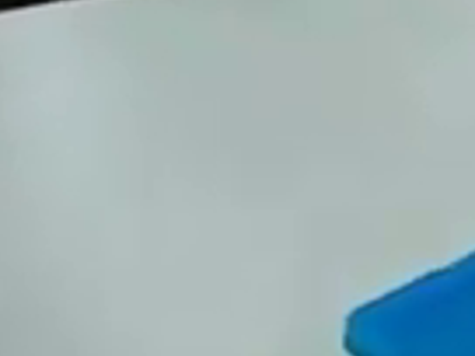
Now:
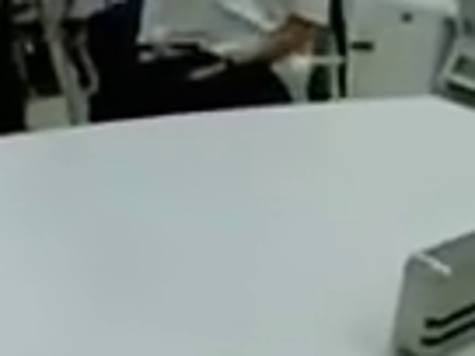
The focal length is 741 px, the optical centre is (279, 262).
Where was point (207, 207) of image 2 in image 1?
[387, 39]
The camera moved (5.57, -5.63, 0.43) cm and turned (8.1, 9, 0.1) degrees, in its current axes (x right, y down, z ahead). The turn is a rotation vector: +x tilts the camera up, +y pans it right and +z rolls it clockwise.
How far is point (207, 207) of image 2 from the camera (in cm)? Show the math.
In image 1: (387, 39)
Lens distortion: too large to triangulate
Depth by eye: about 63.2 cm
